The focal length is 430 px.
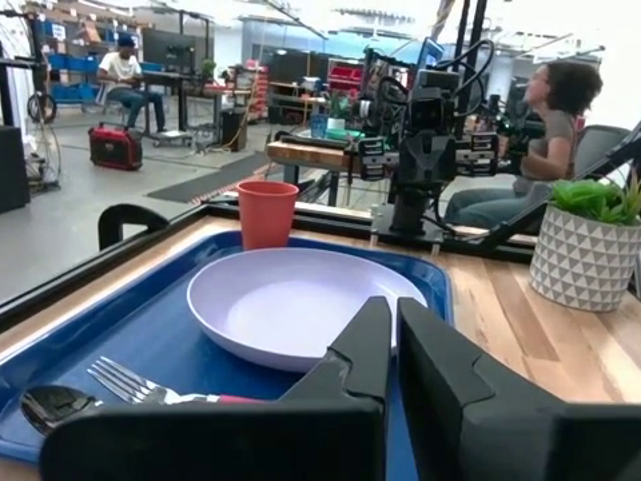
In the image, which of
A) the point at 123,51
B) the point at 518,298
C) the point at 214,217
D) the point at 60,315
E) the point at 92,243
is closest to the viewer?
the point at 60,315

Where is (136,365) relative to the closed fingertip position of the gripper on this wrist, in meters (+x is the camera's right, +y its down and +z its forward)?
(-0.178, 0.088, 0.279)

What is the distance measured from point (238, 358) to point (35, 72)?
173.85 inches

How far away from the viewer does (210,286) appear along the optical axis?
470 mm

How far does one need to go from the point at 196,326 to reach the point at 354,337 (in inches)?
15.64

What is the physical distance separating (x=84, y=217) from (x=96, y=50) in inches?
122.25

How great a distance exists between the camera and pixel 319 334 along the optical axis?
0.44m

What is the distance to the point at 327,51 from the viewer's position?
5.10m

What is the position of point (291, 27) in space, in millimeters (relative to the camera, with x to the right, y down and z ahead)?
(-327, -2504, 5142)

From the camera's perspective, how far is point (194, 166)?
4.69 metres

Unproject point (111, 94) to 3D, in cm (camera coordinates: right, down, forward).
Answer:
(-237.0, -167.1, 518.1)

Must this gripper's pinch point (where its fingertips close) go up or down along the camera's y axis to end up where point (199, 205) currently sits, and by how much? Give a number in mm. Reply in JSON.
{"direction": "up", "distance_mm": 83}

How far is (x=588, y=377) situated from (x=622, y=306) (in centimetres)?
23.4

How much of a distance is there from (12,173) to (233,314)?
325.1 cm

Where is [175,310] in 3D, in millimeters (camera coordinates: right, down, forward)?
(-153, 75, 479)

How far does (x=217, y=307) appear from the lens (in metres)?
0.46

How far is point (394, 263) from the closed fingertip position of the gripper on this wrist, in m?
0.48

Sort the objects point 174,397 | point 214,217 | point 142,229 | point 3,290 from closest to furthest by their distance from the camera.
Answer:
point 174,397
point 142,229
point 214,217
point 3,290

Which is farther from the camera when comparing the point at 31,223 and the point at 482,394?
the point at 31,223

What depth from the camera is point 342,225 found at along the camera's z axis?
0.77 m

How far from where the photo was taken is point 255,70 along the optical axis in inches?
206.55

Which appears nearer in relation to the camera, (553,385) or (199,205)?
(553,385)

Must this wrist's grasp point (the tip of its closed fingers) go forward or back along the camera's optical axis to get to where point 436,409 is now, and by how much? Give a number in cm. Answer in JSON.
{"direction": "back", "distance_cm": 3.9}

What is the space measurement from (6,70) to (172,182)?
1410 mm

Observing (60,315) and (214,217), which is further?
(214,217)

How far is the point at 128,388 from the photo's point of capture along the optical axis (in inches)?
14.08

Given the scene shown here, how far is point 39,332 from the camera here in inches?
16.59
